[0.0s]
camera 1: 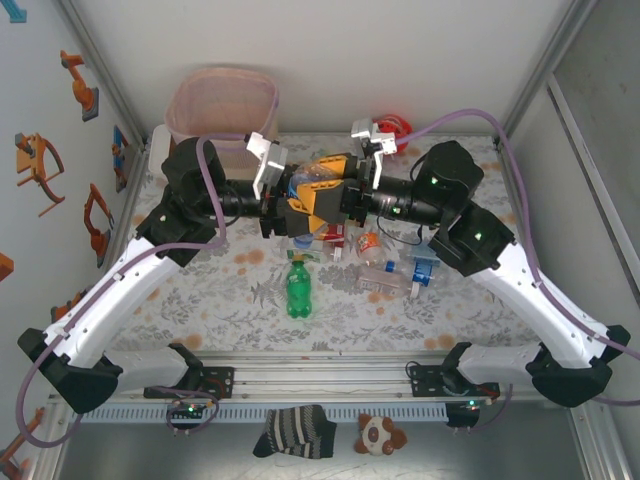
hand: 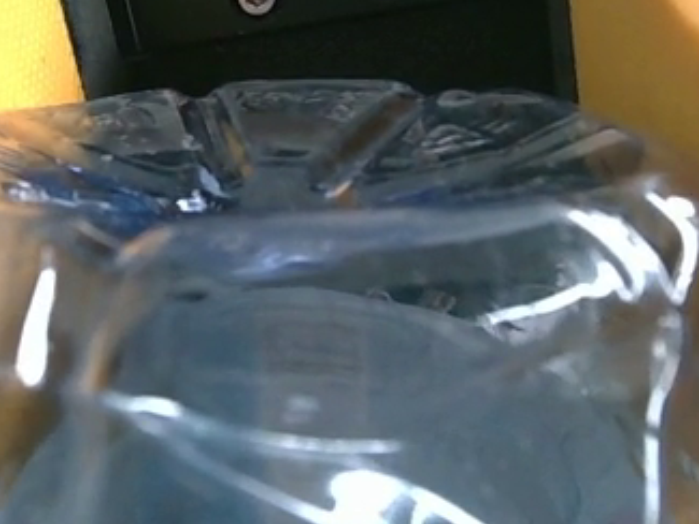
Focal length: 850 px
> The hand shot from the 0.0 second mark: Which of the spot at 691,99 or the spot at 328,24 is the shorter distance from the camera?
the spot at 691,99
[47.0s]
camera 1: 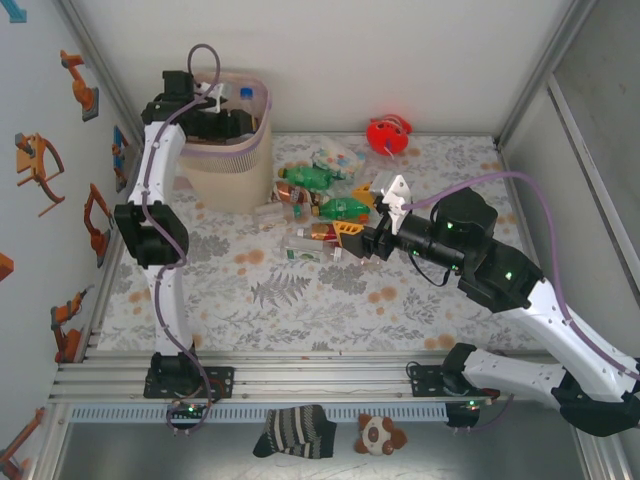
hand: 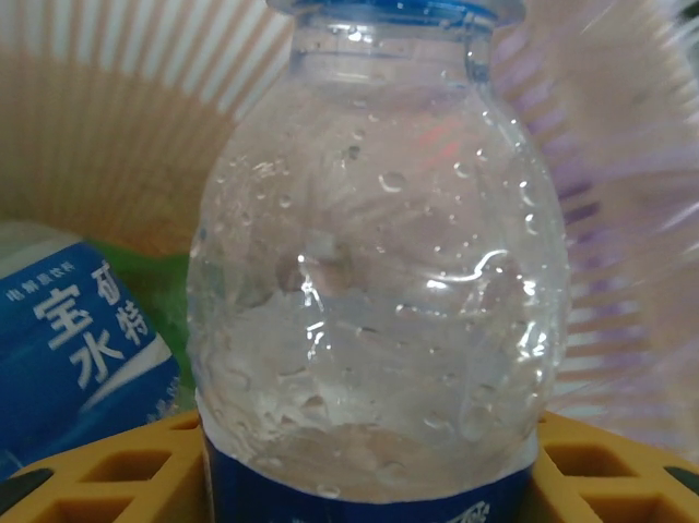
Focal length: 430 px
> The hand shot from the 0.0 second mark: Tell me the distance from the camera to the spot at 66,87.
0.087m
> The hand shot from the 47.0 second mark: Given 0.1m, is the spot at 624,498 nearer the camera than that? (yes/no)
yes
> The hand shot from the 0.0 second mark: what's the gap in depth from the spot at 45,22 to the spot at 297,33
0.023m
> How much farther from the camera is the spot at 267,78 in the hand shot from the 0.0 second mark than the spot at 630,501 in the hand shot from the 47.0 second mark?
0.052m
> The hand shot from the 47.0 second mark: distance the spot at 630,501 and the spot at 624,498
0.001m
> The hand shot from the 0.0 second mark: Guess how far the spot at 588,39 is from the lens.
0.071m
